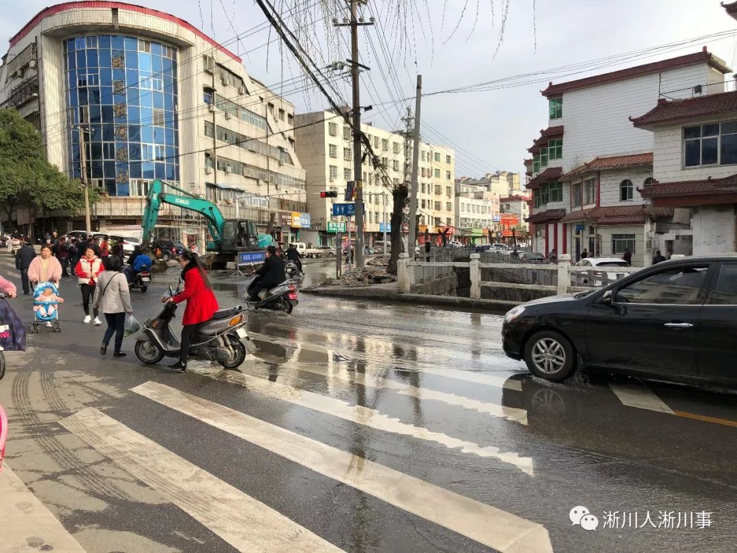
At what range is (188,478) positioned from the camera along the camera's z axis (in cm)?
400

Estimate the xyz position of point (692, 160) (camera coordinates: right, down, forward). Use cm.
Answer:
(1284, -458, 2203)

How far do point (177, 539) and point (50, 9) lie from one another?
5623cm

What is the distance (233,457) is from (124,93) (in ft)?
164

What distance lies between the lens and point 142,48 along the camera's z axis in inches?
1864

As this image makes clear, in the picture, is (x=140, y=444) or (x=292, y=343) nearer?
(x=140, y=444)

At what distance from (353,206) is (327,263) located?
2093cm

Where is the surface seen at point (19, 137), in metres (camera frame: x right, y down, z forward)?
(-28.22, -11.23, 45.00)

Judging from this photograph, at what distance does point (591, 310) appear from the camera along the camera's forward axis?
6305 millimetres

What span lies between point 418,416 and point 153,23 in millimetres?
50509

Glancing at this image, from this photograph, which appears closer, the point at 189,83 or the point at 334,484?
the point at 334,484

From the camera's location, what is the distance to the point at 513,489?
383cm

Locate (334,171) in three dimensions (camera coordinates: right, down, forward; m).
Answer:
(-4.44, -13.76, 73.12)

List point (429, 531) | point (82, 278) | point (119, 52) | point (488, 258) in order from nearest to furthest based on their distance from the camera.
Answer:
point (429, 531)
point (82, 278)
point (488, 258)
point (119, 52)

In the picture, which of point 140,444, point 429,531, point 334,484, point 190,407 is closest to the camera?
point 429,531

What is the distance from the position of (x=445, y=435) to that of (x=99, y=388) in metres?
4.20

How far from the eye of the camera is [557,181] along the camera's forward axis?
3966 cm

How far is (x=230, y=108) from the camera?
5422 centimetres

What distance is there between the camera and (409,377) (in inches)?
277

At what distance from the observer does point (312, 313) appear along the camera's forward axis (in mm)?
13688

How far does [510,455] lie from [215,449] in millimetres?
2379

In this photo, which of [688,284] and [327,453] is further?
[688,284]

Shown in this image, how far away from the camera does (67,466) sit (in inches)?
166
